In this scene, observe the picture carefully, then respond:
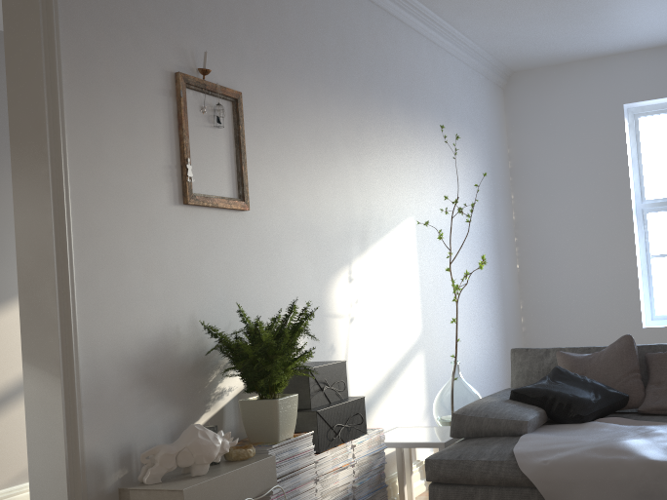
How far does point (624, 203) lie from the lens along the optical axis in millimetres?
6460

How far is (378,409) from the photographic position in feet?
14.2

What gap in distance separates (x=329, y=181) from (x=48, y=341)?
1.82 metres

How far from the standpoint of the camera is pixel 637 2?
17.4 ft

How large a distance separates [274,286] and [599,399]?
5.05ft

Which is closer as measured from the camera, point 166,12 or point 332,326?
point 166,12

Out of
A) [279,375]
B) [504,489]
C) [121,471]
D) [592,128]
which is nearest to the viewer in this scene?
[121,471]

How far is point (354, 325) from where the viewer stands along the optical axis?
4.17 metres

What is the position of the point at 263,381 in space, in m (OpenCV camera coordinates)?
(-0.24, 0.46, 3.06)

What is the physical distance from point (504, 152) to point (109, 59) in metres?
4.49

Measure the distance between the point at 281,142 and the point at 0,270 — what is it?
220 cm

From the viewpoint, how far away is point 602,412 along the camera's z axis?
376cm

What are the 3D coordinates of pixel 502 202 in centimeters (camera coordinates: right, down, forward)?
(131, -37, 662)

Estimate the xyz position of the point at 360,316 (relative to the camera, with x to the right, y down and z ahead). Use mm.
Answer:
(132, 325, 4235)

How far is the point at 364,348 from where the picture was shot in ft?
13.9

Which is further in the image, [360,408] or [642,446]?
[360,408]

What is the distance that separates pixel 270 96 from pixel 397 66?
4.88 ft

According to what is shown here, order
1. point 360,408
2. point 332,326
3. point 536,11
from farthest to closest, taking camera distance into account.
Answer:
point 536,11 > point 332,326 > point 360,408

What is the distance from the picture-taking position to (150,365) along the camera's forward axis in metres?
2.85

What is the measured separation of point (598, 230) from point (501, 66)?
4.82 ft

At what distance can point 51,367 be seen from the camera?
253 cm

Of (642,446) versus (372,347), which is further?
(372,347)

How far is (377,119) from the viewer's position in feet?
15.2
